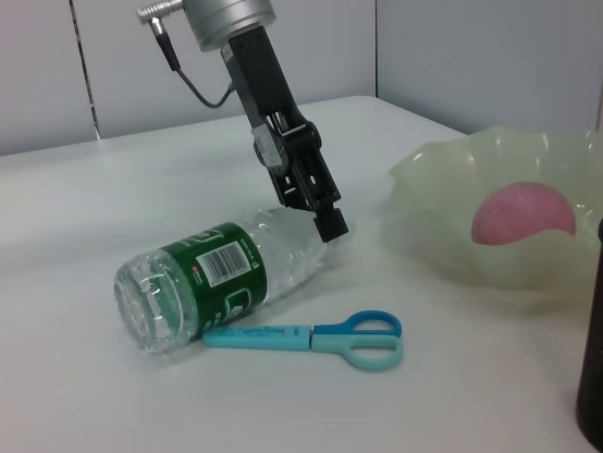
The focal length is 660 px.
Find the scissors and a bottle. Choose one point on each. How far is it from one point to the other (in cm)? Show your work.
Scissors: at (340, 338), depth ≈ 40.3 cm
Bottle: at (183, 289), depth ≈ 39.2 cm
Difference in the image plane ≈ 10.0 cm
Depth difference = 40.3 - 39.2 = 1.1 cm
Straight-line distance = sqrt(difference in the image plane^2 + depth difference^2) = sqrt(10.0^2 + 1.1^2) = 10.1 cm
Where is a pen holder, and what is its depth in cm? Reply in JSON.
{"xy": [585, 413], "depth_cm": 32.7}
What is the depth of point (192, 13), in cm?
42.2
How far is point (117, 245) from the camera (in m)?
0.561
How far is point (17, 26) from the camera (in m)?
0.776
